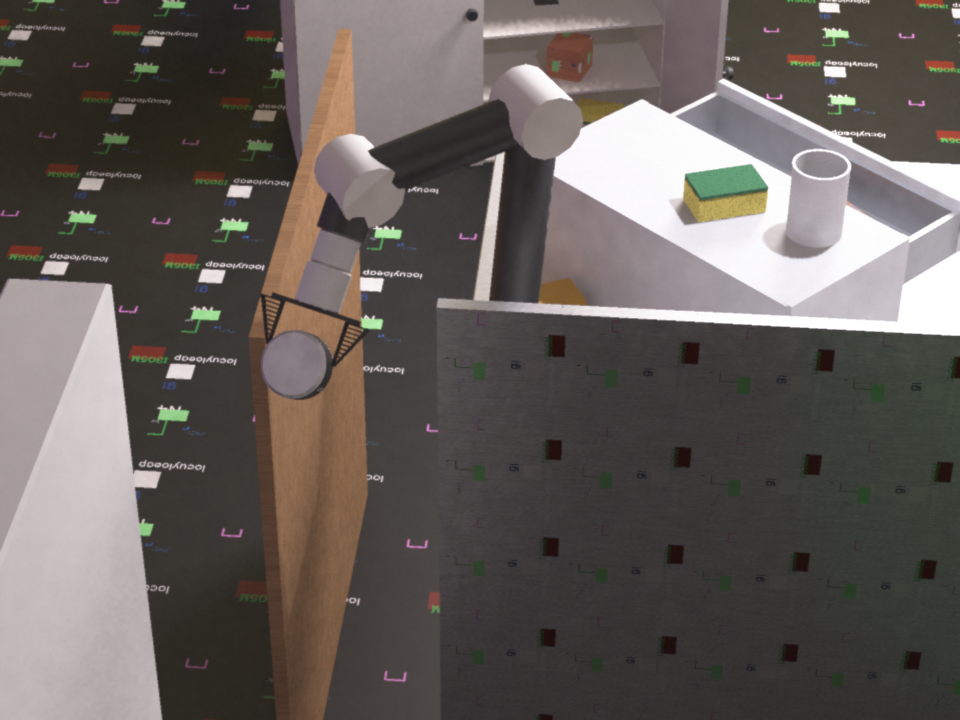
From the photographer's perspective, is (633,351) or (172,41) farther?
(172,41)

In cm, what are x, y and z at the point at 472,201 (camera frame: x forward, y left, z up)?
(477.6, 1.6, 34.4)

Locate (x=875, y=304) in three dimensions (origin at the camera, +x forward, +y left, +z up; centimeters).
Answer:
(291.8, -52.4, 7.4)

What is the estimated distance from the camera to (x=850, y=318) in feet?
9.478

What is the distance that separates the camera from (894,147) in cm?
496.5

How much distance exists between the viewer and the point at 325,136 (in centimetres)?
320.3

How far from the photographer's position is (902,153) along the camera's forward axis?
4.944 meters

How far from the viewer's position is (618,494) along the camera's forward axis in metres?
2.843

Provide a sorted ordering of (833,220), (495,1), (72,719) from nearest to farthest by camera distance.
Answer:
(72,719) < (833,220) < (495,1)

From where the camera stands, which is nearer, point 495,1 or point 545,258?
point 545,258

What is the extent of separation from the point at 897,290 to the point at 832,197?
0.612ft

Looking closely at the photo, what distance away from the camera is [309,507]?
127.79 inches

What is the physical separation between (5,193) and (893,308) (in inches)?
96.38

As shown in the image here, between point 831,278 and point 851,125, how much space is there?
7.529 ft

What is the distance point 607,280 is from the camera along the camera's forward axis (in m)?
3.030

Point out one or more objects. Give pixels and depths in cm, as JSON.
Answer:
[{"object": "sponge", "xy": [725, 192], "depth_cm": 291.5}]

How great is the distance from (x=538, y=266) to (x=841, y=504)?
49.6 centimetres

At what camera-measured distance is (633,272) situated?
2.980 m
